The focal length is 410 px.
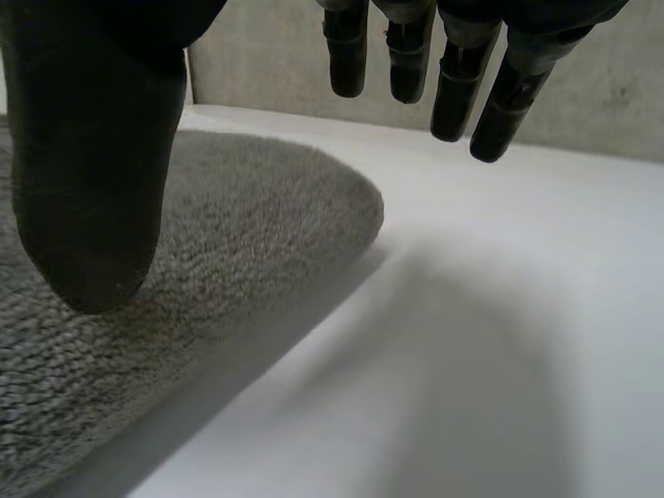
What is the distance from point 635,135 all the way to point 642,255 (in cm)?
27.9

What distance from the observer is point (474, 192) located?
16.03 inches

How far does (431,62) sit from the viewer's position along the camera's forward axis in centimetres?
59.8

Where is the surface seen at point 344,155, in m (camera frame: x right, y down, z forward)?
(0.021, -0.116, 0.523)

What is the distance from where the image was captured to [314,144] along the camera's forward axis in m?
0.570

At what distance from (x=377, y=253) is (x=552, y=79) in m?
0.404

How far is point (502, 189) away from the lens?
0.414 metres

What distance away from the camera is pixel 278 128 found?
668 mm

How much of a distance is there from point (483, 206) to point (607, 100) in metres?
0.276

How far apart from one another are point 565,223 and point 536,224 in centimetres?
2.7

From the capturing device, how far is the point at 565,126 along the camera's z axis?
1.748ft

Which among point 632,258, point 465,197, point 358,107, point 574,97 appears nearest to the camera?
point 632,258

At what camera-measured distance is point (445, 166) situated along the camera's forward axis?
0.478m

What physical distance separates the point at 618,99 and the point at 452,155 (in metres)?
0.207

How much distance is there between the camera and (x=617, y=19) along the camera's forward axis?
467 millimetres

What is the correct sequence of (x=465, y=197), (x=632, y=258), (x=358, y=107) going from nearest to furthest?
(x=632, y=258), (x=465, y=197), (x=358, y=107)

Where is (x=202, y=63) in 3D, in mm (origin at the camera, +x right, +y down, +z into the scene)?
(-267, -387, 865)

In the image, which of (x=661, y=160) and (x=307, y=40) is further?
(x=307, y=40)

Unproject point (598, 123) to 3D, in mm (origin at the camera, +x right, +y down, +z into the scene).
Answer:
(341, -154, 512)

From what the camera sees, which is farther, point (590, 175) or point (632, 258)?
point (590, 175)

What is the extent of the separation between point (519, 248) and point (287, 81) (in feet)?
1.921

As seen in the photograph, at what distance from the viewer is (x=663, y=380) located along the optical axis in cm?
19.6

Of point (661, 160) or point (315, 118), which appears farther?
point (315, 118)
